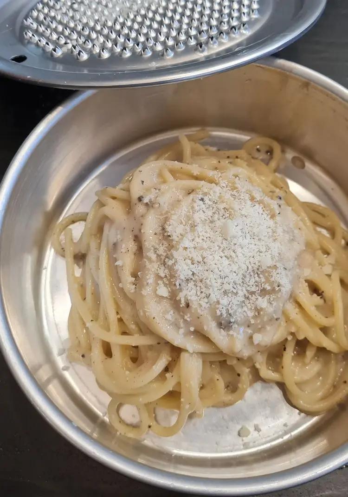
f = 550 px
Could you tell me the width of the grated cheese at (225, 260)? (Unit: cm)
6.0 centimeters
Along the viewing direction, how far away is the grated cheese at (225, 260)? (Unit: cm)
19.0 centimeters
